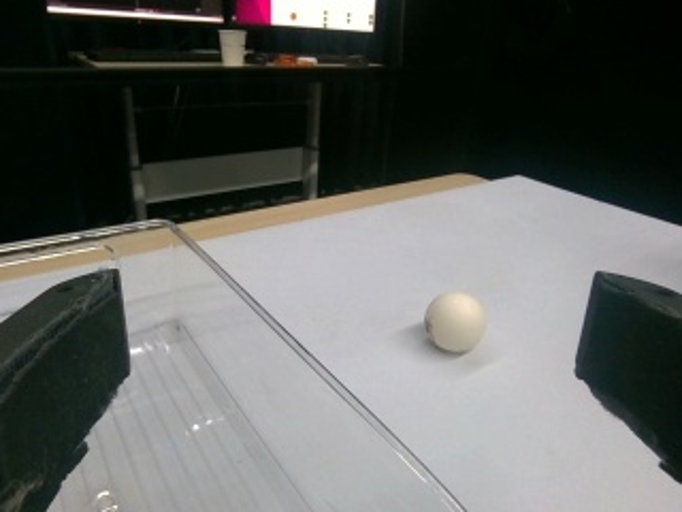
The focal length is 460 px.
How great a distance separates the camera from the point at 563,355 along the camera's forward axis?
33.5 centimetres

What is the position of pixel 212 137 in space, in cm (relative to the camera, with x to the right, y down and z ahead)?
(-51.1, -46.7, 179.7)

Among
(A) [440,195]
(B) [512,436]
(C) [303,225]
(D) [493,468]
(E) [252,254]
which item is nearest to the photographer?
(D) [493,468]

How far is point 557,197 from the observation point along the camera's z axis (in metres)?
0.645

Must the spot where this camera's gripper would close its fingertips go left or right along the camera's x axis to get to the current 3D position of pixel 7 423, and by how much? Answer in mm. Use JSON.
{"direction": "left", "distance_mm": 43}

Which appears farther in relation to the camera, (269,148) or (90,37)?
(269,148)

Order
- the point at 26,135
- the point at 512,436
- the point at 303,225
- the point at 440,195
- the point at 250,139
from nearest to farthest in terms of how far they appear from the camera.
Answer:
1. the point at 512,436
2. the point at 303,225
3. the point at 440,195
4. the point at 26,135
5. the point at 250,139

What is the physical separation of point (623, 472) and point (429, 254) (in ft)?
0.812

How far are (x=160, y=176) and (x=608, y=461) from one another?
1717 millimetres

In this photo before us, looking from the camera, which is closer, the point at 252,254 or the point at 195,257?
the point at 195,257

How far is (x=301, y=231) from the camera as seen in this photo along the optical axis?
19.24 inches

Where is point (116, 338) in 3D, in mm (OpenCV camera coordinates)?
(-41, 15, 81)

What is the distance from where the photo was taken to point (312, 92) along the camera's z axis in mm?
1873

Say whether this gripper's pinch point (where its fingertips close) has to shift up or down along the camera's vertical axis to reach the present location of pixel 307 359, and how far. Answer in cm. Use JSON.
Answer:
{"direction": "down", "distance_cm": 3.4}

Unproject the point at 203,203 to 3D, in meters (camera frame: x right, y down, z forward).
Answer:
(-0.649, -0.246, 2.141)

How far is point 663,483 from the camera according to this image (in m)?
0.247

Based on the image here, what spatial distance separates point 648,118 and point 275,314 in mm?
947

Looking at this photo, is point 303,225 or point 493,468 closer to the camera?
point 493,468

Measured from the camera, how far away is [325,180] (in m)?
2.319

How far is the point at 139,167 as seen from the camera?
1.580 m

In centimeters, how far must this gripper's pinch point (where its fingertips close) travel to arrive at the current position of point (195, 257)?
17.3

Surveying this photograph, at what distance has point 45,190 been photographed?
1276mm

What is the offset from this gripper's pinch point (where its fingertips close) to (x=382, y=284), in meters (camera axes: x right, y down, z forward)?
(0.033, 0.017, 0.289)

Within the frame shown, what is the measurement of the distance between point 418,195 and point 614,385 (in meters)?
0.611

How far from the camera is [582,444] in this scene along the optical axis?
26.3 centimetres

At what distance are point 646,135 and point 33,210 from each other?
1547 millimetres

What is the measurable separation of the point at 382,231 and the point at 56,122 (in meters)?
1.137
